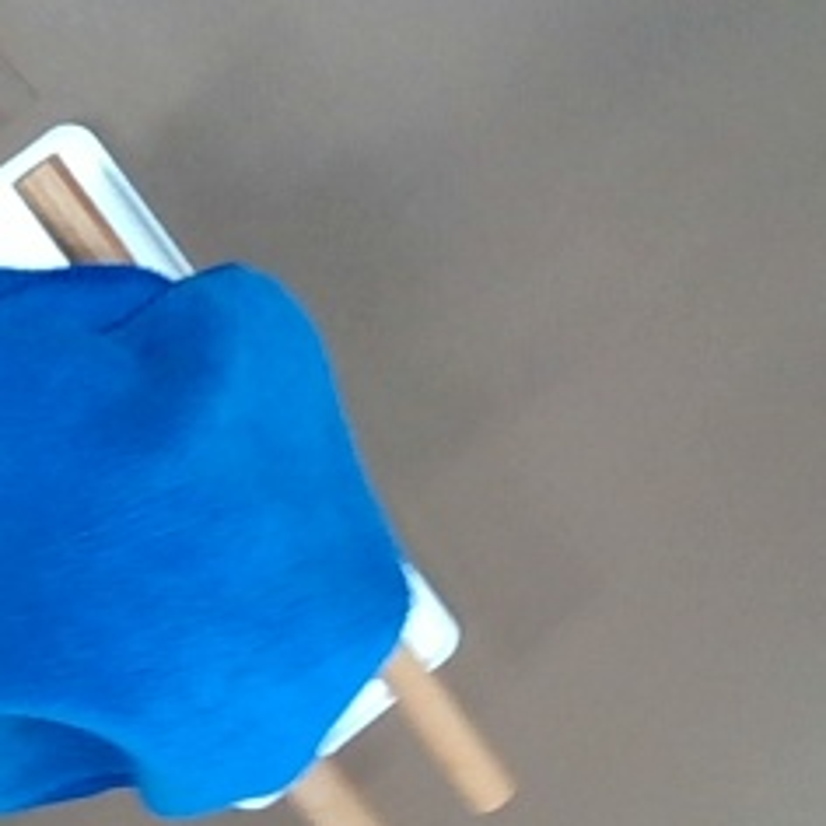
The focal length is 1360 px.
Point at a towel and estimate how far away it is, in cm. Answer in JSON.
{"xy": [113, 540], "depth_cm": 30.2}
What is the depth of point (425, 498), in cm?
50.9
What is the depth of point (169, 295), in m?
0.351
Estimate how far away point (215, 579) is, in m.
0.310
